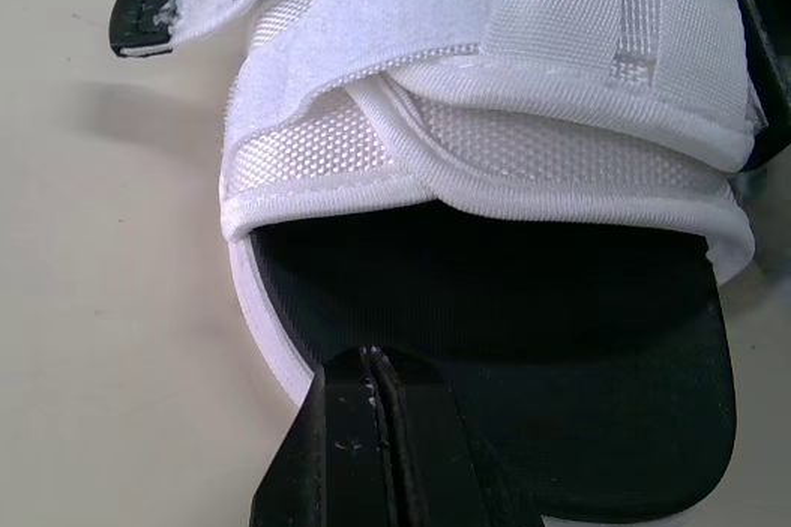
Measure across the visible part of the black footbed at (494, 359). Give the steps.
Actual span ~ 8.0 cm
Endpoints: (289, 334), (731, 389)
Span in pixels = sqrt((731 - 289)**2 + (389 - 334)**2) = 445 px
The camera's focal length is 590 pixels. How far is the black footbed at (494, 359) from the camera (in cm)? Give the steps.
Distance = focal length * actual span / span in pixels = 590 * 8.0 / 445 = 10.6 cm
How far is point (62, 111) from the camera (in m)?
0.145
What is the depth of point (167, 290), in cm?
11.9
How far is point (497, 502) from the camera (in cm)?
6.2
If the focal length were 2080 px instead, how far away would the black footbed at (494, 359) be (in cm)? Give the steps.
Distance = focal length * actual span / span in pixels = 2080 * 8.0 / 445 = 37.4 cm
